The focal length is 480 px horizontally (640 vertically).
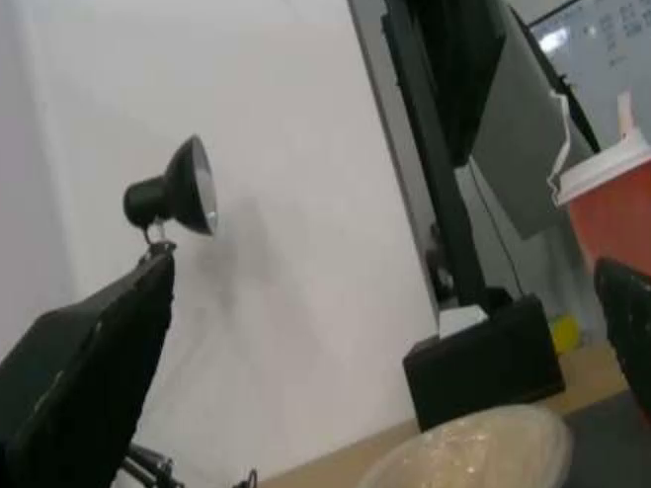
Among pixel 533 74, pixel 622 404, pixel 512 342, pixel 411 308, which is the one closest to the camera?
pixel 622 404

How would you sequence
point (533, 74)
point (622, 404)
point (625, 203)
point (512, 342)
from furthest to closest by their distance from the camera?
1. point (533, 74)
2. point (512, 342)
3. point (622, 404)
4. point (625, 203)

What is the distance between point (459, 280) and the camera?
3.159 feet

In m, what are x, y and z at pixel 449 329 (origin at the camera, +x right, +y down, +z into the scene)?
(0.195, 0.101, 0.756)

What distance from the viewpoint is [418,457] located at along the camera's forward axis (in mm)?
410

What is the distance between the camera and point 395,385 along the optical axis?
0.858m

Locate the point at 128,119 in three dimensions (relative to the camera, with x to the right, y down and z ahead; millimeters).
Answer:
(-401, -191, 995)

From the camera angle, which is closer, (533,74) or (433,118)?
(433,118)

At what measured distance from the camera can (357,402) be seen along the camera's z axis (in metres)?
0.875

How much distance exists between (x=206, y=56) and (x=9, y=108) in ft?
1.422

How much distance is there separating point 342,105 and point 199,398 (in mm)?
509

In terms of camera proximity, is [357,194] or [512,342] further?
[357,194]

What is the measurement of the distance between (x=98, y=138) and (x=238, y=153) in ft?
1.049

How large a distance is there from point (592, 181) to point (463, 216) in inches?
21.16

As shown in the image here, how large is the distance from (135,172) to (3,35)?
377 millimetres

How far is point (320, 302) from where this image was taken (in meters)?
0.893

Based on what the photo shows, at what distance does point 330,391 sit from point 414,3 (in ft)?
1.931

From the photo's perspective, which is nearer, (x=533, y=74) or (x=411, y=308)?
(x=411, y=308)

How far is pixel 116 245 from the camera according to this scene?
1.004 m

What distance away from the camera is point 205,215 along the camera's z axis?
804 millimetres

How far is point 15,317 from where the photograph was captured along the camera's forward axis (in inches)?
36.06

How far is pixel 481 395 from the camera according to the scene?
677 millimetres

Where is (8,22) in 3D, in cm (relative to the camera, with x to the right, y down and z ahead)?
(-68.7, -36.0, 105.3)
